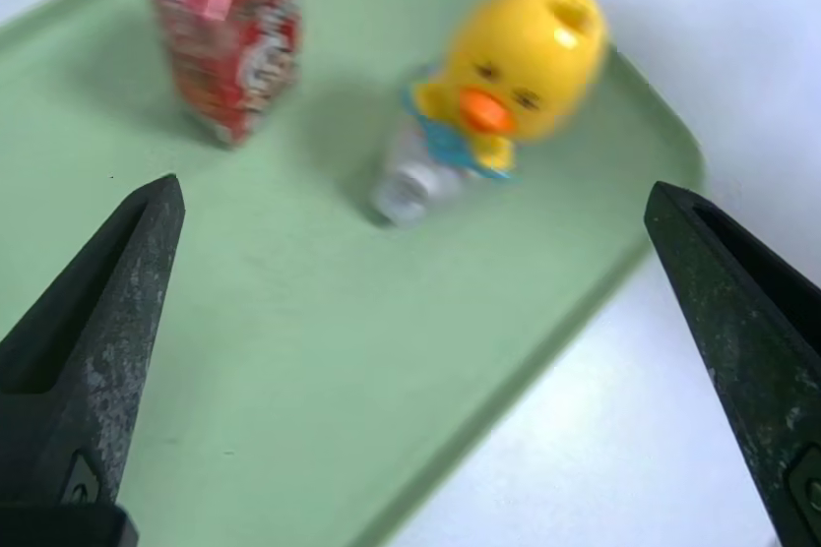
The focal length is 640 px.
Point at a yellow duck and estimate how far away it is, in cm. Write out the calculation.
Location: (503, 95)
Edges: (460, 28), (570, 114)
Apparent size = √((570 - 460)² + (114 - 28)²) = 140 px
Actual size ≈ 4.9 cm
Distance from the camera = focal length · actual size / apparent size = 640 · 4.9 / 140 = 22.4 cm
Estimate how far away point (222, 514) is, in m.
0.252
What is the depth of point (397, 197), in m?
0.276
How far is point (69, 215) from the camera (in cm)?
26.8
